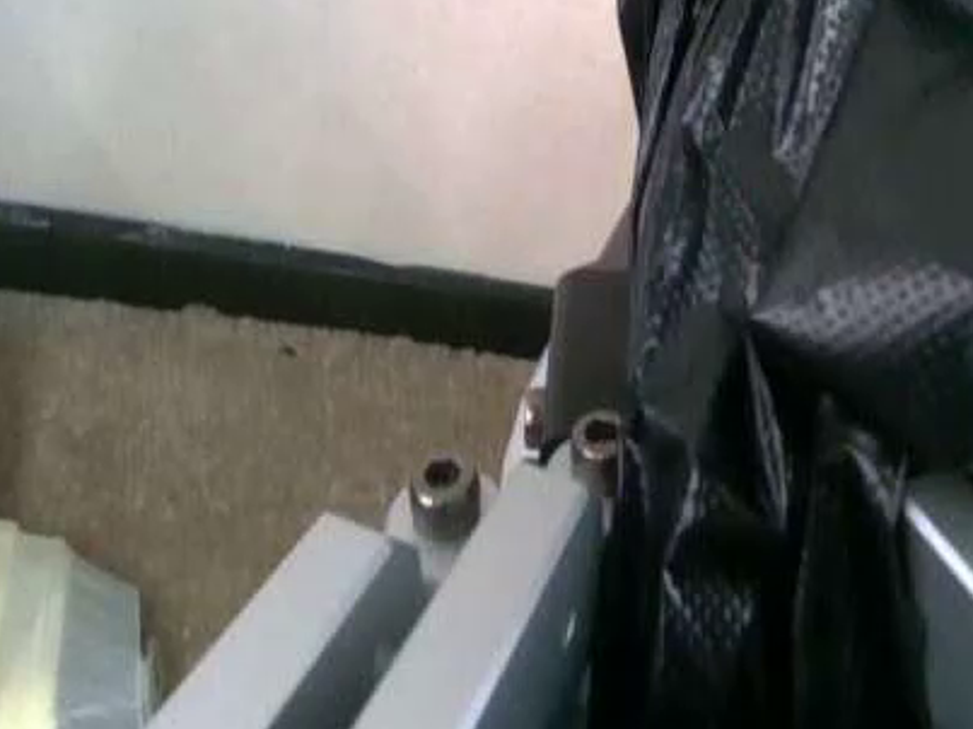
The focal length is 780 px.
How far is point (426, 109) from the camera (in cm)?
41.4
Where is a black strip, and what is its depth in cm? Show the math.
Pixel: (3, 245)
Endpoints: (213, 308), (224, 236)
Size in the image = √((224 - 213)² + (308 - 236)²) = 73 px
Physical size ≈ 4.2 cm
Depth = focal length × physical size / size in the image = 780 × 4.2 / 73 = 44.9 cm
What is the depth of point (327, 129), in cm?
41.6
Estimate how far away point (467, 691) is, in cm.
6.4
